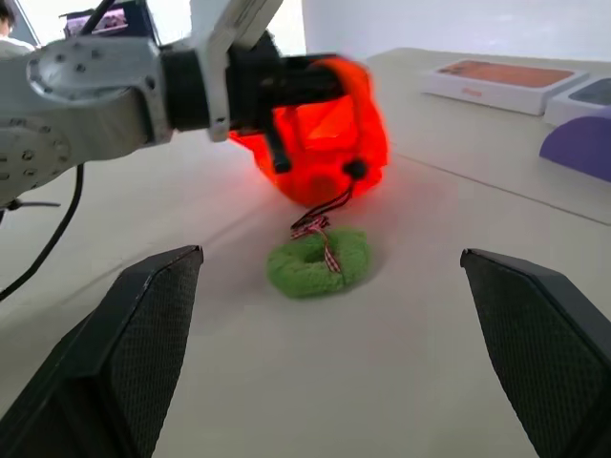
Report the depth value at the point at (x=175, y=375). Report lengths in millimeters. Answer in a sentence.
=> Relative to the camera, the point at (x=175, y=375) sits at a depth of 79 mm.
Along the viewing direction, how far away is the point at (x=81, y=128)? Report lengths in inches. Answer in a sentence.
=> In this image, the depth of the point at (x=81, y=128) is roughly 8.0 in.
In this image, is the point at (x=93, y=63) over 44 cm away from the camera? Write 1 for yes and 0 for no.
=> 0
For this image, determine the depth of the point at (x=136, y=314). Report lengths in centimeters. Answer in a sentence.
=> The point at (x=136, y=314) has a depth from the camera of 6.4 cm.
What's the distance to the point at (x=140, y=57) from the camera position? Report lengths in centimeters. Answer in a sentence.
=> From where the picture was taken, the point at (x=140, y=57) is about 20.9 cm away.
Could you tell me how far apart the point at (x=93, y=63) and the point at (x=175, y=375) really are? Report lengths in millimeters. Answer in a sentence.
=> The distance of the point at (x=93, y=63) from the point at (x=175, y=375) is about 192 mm.
